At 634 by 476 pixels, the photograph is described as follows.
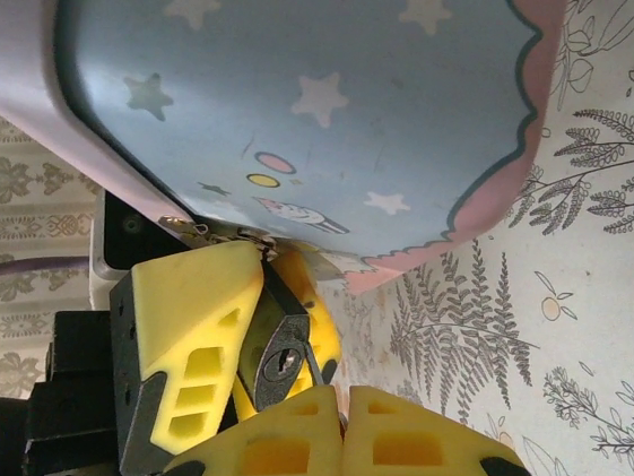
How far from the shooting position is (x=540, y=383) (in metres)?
0.149

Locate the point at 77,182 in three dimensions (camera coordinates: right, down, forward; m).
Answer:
(-0.358, -0.083, 0.672)

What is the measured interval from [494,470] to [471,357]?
0.146 m

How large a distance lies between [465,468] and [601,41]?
0.383 feet

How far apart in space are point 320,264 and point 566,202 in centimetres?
7.9

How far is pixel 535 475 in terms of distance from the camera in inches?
6.11

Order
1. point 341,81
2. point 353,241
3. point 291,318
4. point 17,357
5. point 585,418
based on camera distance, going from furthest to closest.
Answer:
point 17,357 → point 585,418 → point 291,318 → point 353,241 → point 341,81

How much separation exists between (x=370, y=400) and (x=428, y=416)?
0.012 metres

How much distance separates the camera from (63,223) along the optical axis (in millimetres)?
666

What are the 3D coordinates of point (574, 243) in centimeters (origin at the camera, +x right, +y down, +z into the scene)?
(7.9, 0.2, 13.0)

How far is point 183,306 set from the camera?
113 millimetres

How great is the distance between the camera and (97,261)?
189mm

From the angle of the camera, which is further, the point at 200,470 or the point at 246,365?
the point at 246,365

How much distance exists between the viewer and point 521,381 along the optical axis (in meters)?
0.160

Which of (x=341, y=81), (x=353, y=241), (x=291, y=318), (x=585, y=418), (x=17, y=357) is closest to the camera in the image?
(x=341, y=81)

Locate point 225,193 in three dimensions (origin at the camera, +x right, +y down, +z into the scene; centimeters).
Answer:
(-1.7, -0.8, 8.4)

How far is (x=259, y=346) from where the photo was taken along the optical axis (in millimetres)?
113

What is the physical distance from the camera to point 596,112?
119mm

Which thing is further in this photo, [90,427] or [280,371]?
[90,427]

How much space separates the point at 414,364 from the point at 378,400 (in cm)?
19.6

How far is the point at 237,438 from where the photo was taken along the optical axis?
0.233 ft

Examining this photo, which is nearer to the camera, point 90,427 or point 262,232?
point 262,232

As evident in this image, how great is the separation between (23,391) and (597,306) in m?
0.750
